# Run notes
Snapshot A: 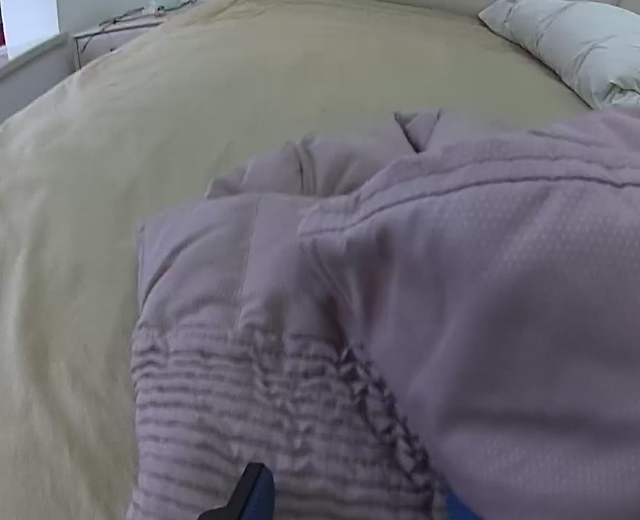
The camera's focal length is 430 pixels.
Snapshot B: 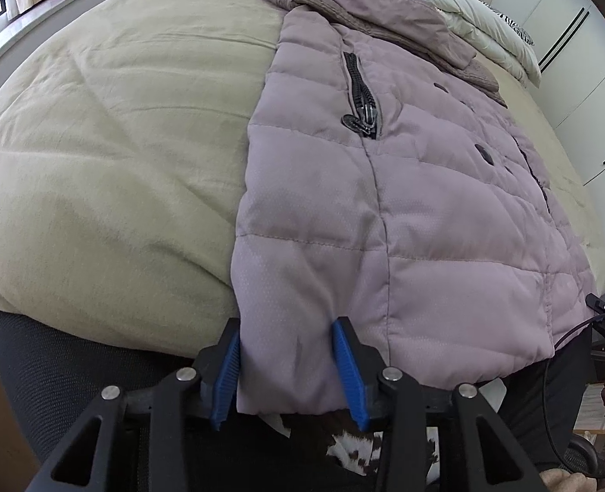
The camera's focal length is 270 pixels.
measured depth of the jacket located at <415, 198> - 14.8 centimeters.
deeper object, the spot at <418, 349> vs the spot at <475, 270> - The spot at <475, 270>.
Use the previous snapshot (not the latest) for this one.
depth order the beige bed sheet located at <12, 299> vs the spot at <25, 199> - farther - The spot at <25, 199>.
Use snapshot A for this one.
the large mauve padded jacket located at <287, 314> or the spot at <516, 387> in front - The spot at <516, 387>.
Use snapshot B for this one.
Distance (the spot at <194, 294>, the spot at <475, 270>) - 16.5 centimeters.
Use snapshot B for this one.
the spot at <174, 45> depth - 18.5 centimeters.
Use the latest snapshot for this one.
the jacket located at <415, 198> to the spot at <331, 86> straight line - 11.8 centimeters.
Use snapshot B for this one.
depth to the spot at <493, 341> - 12.7 centimeters.
